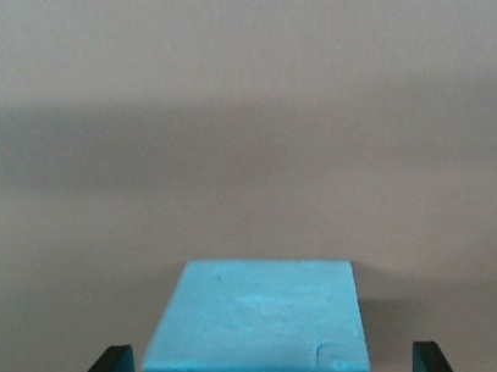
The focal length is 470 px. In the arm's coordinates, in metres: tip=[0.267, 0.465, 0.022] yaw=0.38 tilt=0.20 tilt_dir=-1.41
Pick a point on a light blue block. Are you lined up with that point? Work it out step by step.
Light blue block: pixel (257, 370)
Going straight down, the gripper lands at: (275, 349)
Offset right in the picture ~ -0.002 m
Offset up in the picture ~ 0.017 m (as if seen from straight overhead; perspective puts the point's pixel below the landing spot)
Picture right, in the arm's axes = (cos(yaw), sin(yaw)) = (cos(0.38), sin(0.38)) = (0.929, 0.371)
Picture up, in the arm's axes = (-sin(yaw), cos(yaw)) = (-0.371, 0.929)
Move = offset right * picture right + offset up * picture up = -0.002 * (0.929, 0.371) + 0.017 * (-0.371, 0.929) = (-0.008, 0.015) m
New position = tip + move = (0.267, 0.465) + (-0.008, 0.015) = (0.259, 0.480) m
Length of the move = sqrt((-0.008)**2 + 0.015**2) = 0.017 m
Lined up (within 0.02 m)? 0.017 < 0.02, so yes
